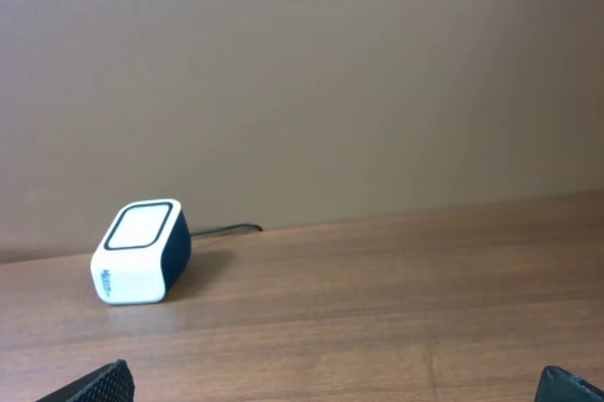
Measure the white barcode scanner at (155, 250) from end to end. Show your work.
Physical size ≈ 11.3 cm
Opposite edges: (94, 255), (190, 248)
Size in pixels = √((190 − 94)² + (255 − 248)²) = 96 px
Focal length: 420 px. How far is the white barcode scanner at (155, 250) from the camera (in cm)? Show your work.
Depth = focal length × physical size / size in pixels = 420 × 11.3 / 96 = 49.4 cm
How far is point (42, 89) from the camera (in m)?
0.56
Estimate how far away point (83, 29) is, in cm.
52.8
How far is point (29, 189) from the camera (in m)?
0.62
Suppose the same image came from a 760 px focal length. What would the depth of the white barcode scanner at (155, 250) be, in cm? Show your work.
Depth = focal length × physical size / size in pixels = 760 × 11.3 / 96 = 89.5 cm
